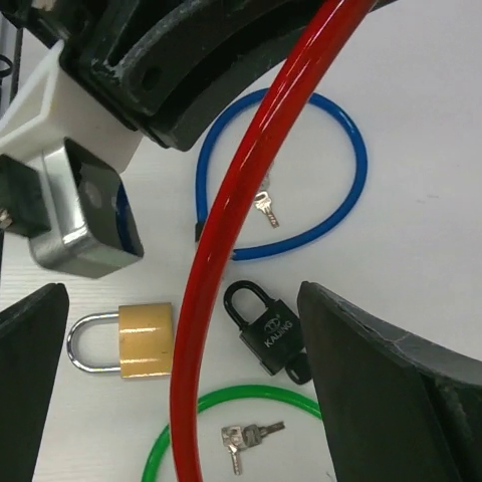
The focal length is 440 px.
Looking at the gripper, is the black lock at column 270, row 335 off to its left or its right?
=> right
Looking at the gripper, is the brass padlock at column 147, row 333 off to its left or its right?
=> left
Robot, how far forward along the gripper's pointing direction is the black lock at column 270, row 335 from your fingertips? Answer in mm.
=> 103 millimetres
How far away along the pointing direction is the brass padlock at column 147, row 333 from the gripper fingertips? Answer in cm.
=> 10.6 centimetres
